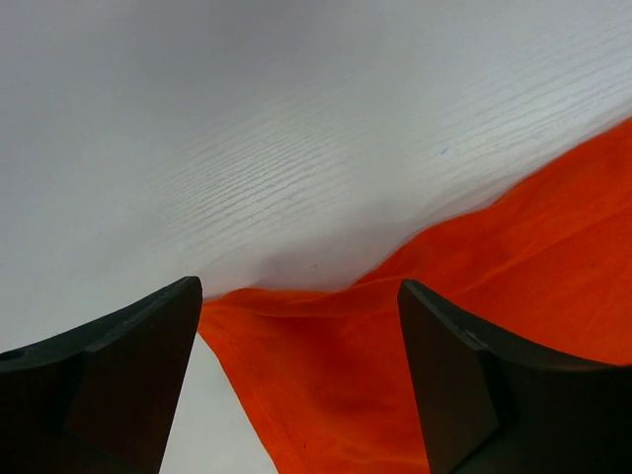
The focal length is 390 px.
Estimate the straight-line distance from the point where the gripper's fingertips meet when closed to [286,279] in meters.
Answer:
0.054

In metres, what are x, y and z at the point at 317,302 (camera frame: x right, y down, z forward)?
(0.002, 0.027, 0.175)

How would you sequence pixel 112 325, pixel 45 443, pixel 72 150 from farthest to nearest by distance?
pixel 72 150, pixel 112 325, pixel 45 443

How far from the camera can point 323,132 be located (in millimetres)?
191

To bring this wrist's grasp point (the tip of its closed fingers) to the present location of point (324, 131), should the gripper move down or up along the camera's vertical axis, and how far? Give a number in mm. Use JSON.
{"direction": "up", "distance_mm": 72}

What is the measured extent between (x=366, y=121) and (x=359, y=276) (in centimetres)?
7.7

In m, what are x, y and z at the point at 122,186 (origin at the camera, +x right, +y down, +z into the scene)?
(-0.100, -0.030, 0.204)

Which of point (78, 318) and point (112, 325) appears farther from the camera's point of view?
point (78, 318)

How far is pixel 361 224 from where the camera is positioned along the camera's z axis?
0.641 feet

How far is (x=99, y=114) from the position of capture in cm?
20.0

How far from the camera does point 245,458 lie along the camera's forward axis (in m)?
0.217

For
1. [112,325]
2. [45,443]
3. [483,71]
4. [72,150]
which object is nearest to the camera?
[45,443]

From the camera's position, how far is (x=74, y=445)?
7.3cm

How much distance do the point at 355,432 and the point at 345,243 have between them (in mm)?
102

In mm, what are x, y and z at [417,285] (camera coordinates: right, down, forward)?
(37, 15, 134)

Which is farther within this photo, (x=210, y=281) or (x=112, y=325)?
(x=210, y=281)

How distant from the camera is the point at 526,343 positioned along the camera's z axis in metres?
0.085

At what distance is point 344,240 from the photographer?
0.197 meters

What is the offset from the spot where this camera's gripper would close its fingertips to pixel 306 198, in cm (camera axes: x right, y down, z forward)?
(0.3, -3.9, 4.7)

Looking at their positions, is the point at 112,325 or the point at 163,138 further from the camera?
the point at 163,138

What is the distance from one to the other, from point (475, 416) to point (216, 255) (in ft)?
0.503

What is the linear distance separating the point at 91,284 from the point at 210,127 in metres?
0.109

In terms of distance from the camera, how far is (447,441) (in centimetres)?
9.5

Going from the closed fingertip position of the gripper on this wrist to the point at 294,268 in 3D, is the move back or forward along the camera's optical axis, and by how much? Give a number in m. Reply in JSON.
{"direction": "forward", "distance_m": 0.052}

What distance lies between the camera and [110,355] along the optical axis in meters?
0.085

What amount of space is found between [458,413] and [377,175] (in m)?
0.126

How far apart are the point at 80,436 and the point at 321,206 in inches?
5.62
